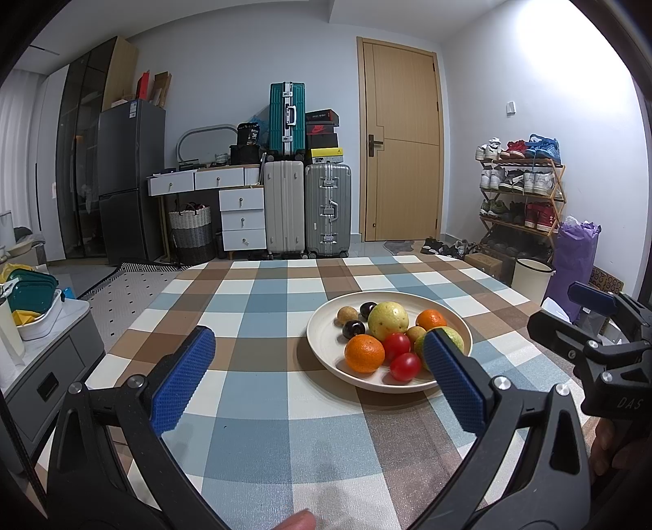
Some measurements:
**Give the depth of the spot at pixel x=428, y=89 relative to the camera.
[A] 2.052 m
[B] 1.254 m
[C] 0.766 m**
A

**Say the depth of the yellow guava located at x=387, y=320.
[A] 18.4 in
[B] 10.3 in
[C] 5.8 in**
B

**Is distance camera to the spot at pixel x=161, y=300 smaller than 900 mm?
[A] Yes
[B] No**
A

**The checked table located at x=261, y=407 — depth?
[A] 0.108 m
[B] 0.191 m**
B

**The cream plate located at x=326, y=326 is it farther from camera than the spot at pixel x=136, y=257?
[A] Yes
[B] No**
B

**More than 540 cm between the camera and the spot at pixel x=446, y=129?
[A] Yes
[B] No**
B

